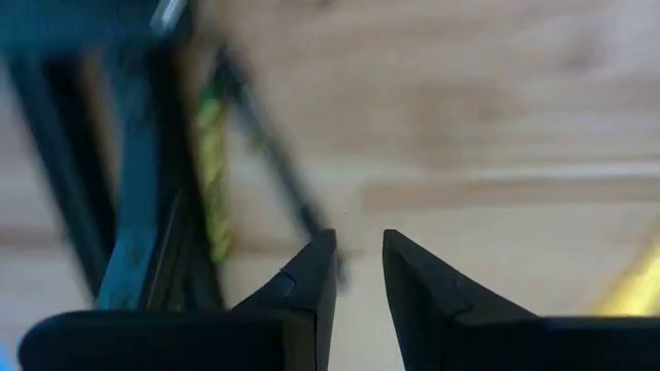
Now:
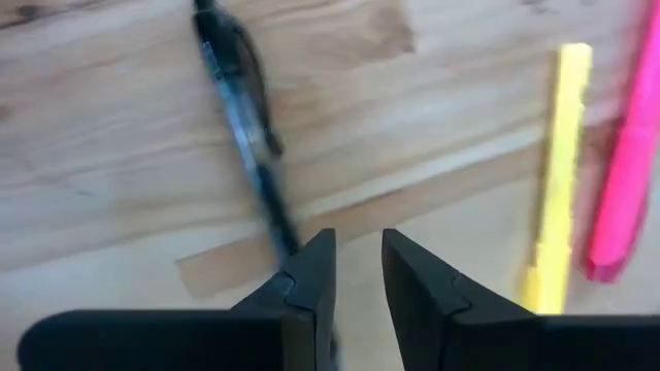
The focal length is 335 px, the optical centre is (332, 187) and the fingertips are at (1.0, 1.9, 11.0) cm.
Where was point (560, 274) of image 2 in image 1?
[657, 283]
